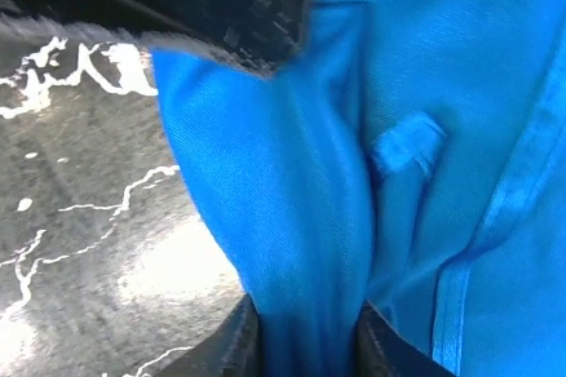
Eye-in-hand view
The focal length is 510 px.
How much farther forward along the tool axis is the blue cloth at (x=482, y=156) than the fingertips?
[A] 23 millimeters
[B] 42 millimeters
A

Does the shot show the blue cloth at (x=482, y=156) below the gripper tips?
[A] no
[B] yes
A

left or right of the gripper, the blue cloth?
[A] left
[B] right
B

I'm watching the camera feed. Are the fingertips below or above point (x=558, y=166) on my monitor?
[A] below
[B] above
A

